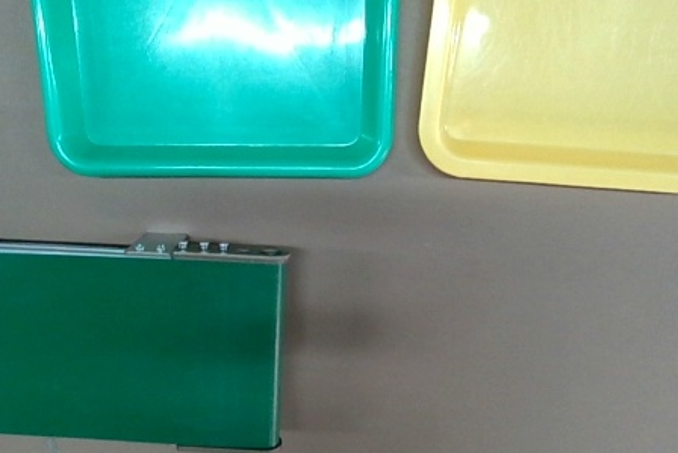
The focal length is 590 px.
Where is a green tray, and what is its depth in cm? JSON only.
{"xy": [197, 56], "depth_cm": 42.9}
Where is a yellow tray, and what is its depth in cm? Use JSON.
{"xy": [594, 61], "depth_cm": 42.1}
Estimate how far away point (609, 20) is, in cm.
41.2
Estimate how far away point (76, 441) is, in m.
0.538
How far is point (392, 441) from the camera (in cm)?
52.8
